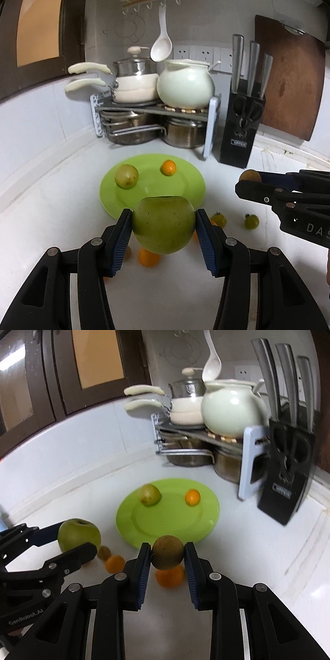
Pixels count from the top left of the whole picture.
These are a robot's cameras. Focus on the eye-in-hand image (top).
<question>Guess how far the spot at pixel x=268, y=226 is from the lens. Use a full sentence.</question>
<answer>From where the picture was taken, the spot at pixel x=268, y=226 is about 24.0 cm away.</answer>
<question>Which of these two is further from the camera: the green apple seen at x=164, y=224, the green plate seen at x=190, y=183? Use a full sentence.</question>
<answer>Between the green apple seen at x=164, y=224 and the green plate seen at x=190, y=183, the object deeper in the scene is the green plate.</answer>
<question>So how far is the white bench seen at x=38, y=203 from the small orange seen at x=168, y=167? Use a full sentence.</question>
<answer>As the crow flies, the white bench seen at x=38, y=203 to the small orange seen at x=168, y=167 is 33.3 cm.</answer>
